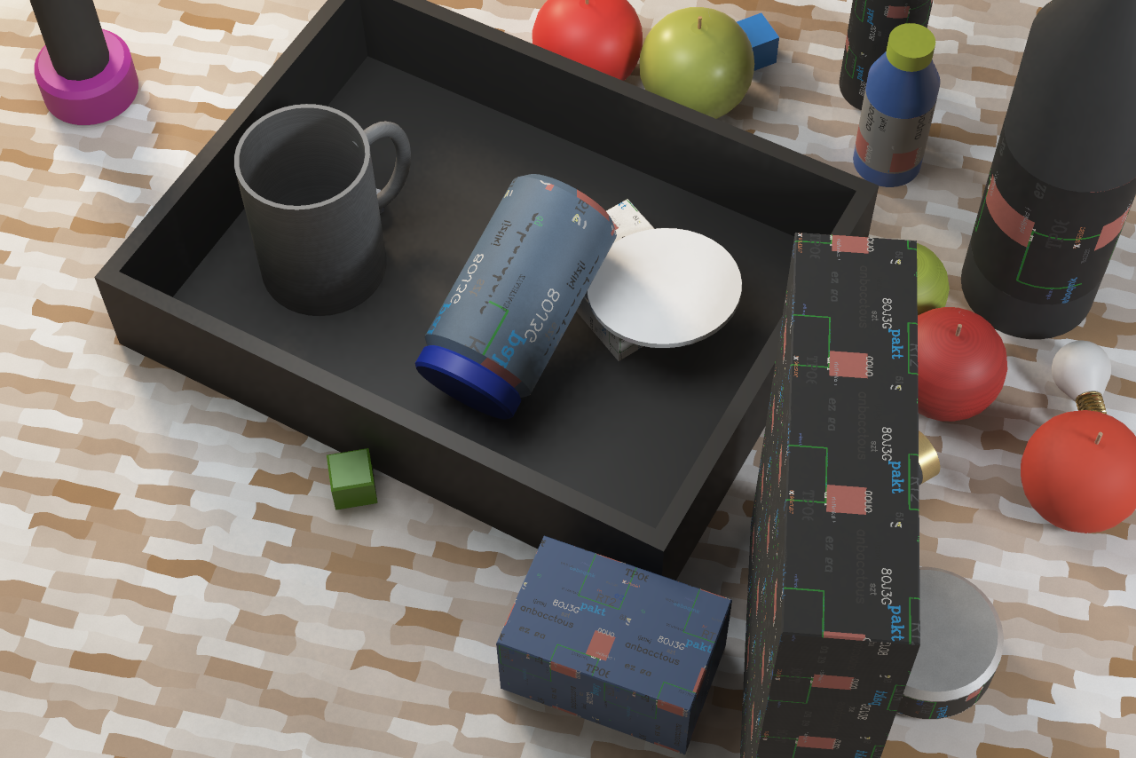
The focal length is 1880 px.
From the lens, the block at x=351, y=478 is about 115.1 cm away.
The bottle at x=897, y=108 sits 123.4 cm from the camera.
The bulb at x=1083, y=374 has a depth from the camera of 118.1 cm.
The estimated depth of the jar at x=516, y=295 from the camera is 114.9 cm.
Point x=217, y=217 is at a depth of 126.5 cm.
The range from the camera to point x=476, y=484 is 112.6 cm.
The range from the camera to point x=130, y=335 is 121.7 cm.
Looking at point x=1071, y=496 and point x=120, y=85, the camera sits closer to point x=1071, y=496.
